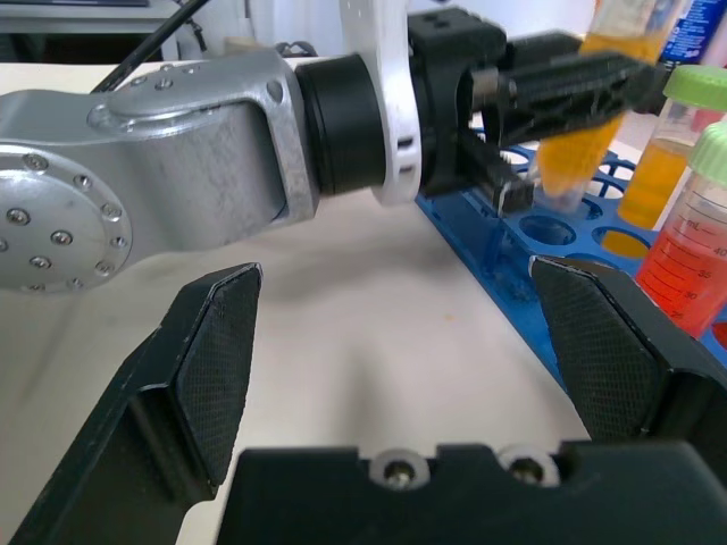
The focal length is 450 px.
[INFO] the surface at (23,388) depth (from camera): 17.1 cm
[INFO] est. distance the surface at (42,293) to the surface at (596,235): 23.8 cm
[INFO] the surface at (596,235) depth (from camera): 22.5 cm
[INFO] distance between the surface at (507,300) and the surface at (283,268): 11.9 cm
[INFO] the surface at (507,300) rearward offset from the surface at (42,293): 8.6 cm
